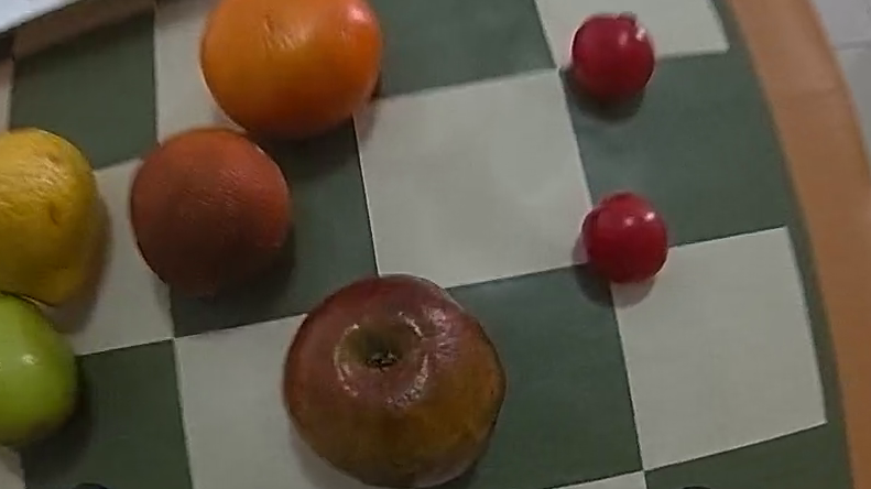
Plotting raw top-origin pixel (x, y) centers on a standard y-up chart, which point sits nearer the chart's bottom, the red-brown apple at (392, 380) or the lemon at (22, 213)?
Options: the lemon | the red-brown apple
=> the lemon
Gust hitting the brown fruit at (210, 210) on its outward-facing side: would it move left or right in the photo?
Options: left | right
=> right
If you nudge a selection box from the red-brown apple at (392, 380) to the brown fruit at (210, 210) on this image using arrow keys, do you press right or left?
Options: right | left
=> left
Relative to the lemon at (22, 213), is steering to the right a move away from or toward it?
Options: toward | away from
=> away from
